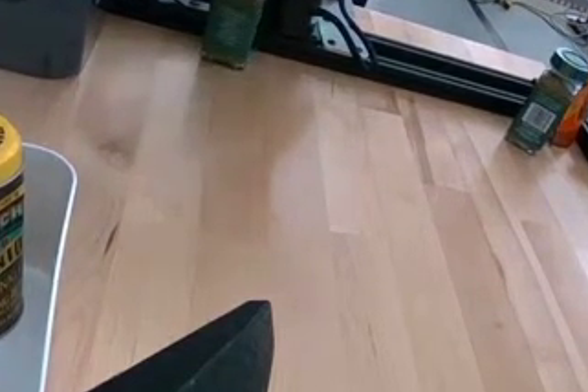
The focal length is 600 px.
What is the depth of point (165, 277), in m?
0.361
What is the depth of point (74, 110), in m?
0.438
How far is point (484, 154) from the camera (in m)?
0.616
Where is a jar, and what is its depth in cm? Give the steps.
Pixel: (561, 81)
Endpoints: (520, 148), (576, 53)
Apparent size = sqrt((576 - 520)**2 + (148 - 53)**2) = 110 px
Actual size ~ 11.2 cm
Distance from the camera = focal length * actual size / apparent size = 600 * 11.2 / 110 = 61.1 cm
